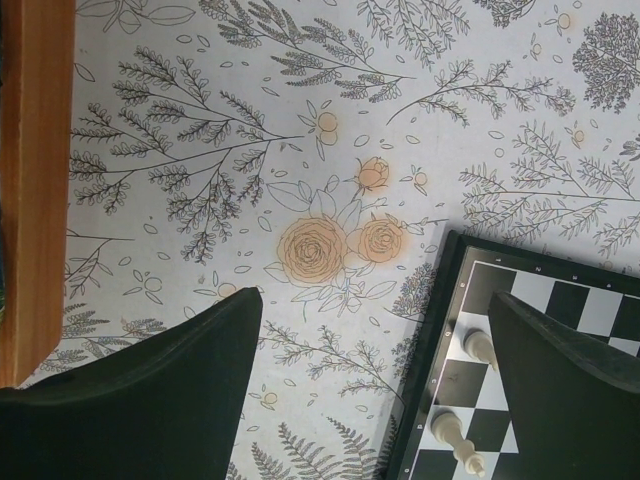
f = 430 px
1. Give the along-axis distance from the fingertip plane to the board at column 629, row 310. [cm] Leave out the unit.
8.1
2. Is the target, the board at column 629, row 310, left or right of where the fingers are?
right
